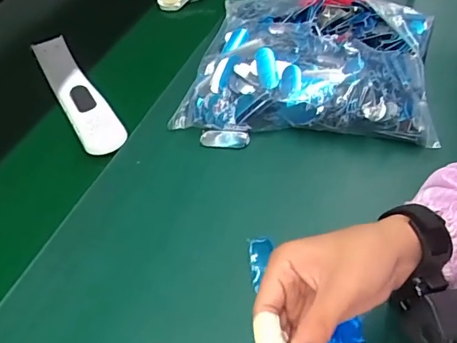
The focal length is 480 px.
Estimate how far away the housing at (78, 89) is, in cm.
61.6
